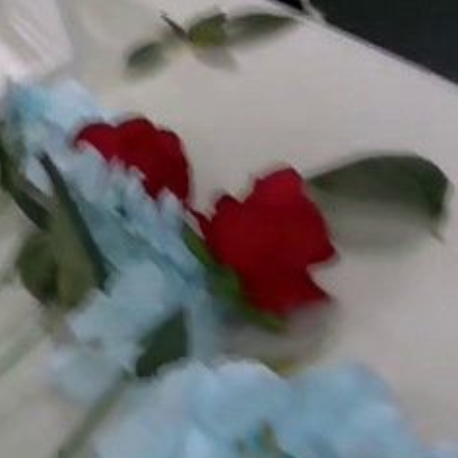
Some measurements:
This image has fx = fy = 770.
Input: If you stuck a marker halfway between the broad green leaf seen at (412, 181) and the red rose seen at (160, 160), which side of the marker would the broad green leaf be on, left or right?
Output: Right.
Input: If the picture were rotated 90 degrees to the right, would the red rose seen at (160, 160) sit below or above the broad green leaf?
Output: Above.
